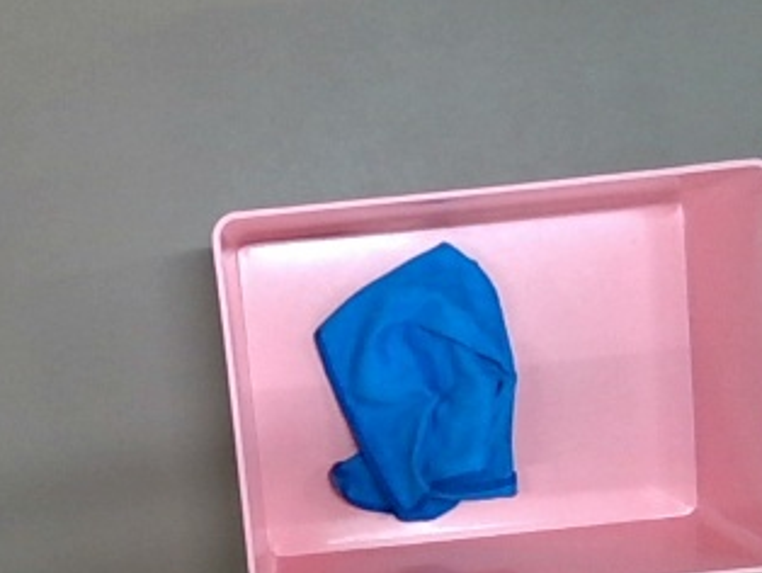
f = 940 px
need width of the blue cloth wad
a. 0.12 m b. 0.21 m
a.
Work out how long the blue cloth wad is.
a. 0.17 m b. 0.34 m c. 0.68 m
a.
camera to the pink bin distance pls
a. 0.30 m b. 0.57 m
b.
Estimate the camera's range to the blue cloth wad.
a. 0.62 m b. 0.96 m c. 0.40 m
a.
